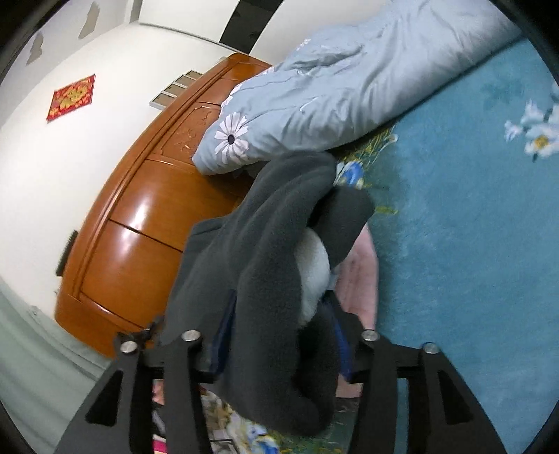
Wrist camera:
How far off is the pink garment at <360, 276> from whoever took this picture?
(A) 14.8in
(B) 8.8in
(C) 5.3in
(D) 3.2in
B
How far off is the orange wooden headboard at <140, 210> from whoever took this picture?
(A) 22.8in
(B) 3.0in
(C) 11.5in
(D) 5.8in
A
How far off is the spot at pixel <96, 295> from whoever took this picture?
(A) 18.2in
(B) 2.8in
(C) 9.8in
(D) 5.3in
A
